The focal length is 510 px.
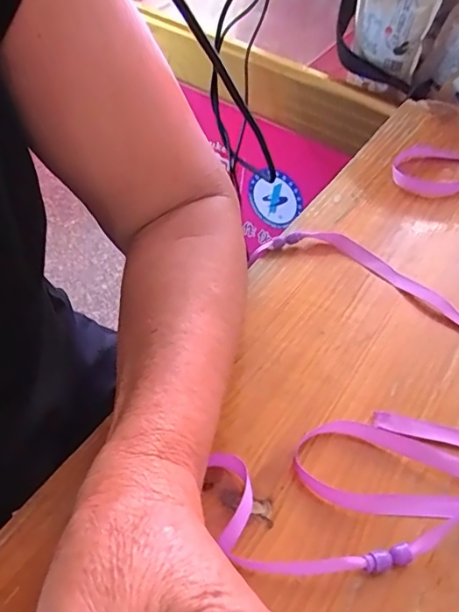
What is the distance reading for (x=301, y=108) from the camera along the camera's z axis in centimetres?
62.4

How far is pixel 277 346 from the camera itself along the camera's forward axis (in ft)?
0.988

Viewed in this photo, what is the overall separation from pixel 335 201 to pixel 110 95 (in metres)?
0.207

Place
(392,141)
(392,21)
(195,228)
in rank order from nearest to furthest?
(195,228)
(392,141)
(392,21)

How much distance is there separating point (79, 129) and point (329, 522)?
0.226 meters

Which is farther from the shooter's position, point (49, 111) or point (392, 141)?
point (392, 141)

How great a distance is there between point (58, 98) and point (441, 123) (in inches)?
14.90

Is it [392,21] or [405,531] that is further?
[392,21]

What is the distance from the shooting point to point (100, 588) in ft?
0.380

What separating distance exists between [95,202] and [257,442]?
0.542 ft

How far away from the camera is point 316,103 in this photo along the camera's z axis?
2.005 ft

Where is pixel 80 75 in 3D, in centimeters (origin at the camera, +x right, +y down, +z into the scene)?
(-7.0, -10.7, 24.1)

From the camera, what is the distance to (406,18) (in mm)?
548

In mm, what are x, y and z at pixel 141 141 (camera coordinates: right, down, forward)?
(-46, -85, 268)

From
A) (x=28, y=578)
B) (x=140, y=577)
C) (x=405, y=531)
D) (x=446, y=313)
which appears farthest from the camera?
(x=446, y=313)

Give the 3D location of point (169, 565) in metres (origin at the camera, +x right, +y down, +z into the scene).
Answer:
(-0.015, 0.065, 0.122)

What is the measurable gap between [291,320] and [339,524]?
0.126m

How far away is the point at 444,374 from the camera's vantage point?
0.295 meters

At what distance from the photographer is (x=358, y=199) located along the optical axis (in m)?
0.415

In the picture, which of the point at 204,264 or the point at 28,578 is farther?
the point at 204,264

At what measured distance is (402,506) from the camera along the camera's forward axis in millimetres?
234

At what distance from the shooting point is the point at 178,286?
0.814ft

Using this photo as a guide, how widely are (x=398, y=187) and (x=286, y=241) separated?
12.0cm
